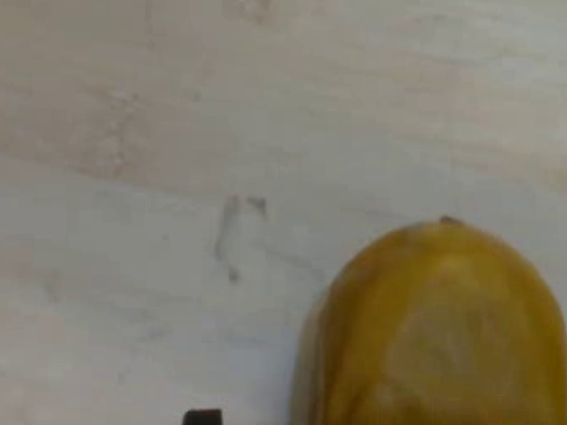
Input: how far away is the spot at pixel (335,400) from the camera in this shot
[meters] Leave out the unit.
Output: 0.19
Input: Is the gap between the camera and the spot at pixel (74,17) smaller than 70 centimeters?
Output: yes
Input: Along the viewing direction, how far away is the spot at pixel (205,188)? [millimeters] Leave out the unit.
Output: 264
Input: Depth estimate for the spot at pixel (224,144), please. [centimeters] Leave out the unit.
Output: 27
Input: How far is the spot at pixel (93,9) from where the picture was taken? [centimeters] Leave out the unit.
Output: 28
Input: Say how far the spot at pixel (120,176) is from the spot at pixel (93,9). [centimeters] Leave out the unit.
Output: 5
